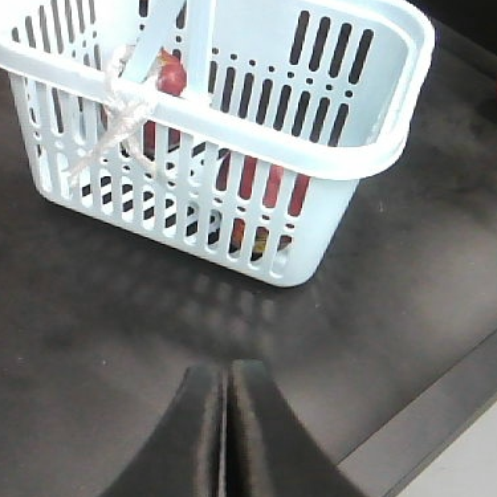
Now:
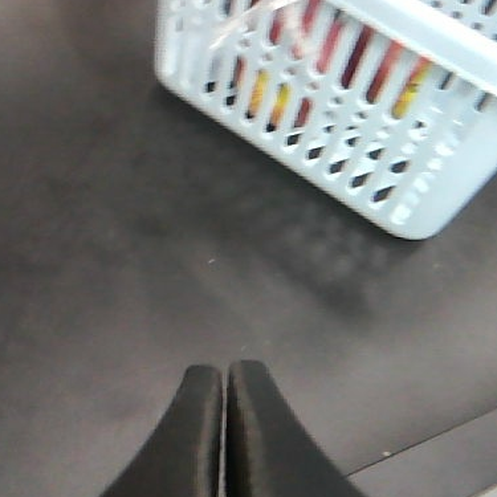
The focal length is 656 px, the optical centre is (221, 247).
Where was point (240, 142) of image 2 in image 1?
[126, 233]
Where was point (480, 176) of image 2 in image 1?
[329, 230]
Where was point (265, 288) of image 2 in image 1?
[171, 370]
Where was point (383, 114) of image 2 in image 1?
[235, 197]
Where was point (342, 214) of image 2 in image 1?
[230, 277]
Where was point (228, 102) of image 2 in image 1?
[106, 200]
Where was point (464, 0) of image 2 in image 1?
[295, 61]
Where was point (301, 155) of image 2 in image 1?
[181, 236]
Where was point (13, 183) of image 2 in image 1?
out of view
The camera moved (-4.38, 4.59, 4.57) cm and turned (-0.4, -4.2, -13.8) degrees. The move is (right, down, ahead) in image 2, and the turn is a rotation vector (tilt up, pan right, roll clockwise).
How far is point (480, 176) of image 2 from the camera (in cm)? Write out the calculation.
Same point in image 1: (329, 230)
Lens distortion: small
Corrected for the turn = (329, 230) rotated by (0.4, 4.2, 13.8) degrees = (380, 258)
Shift in x = 380 - 480 = -100 px
Pixels from centre = 380 - 221 = 159 px
Depth = (focal length * move right - pixels from centre * move ahead) / shift = (656 * (-4.38) - 159 * 4.57) / (-100) = (-2873.28 - 726.63) / (-100) = -3599.91 / (-100) = 36.0 cm
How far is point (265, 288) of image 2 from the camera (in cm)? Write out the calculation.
Same point in image 1: (171, 370)
Lens distortion: small
Corrected for the turn = (171, 370) rotated by (0.4, 4.2, 13.8) degrees = (192, 355)
Shift in x = 192 - 265 = -73 px
Pixels from centre = 192 - 221 = -29 px
Depth = (focal length * move right - pixels from centre * move ahead) / shift = (656 * (-4.38) - (-29) * 4.57) / (-73) = (-2873.28 - (-132.53)) / (-73) = -2740.75 / (-73) = 37.5 cm
